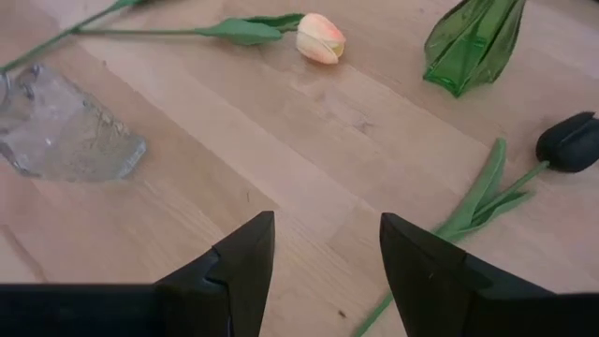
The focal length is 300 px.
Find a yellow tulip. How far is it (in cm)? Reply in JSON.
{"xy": [321, 38], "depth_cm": 25.7}
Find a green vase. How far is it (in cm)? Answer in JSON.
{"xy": [471, 41], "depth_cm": 21.3}
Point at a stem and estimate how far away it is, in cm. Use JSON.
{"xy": [38, 50], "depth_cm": 34.9}
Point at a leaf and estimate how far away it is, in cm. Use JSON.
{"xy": [246, 33], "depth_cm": 27.9}
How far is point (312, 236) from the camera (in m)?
0.249
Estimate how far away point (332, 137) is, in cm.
26.5
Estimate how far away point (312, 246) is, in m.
0.247
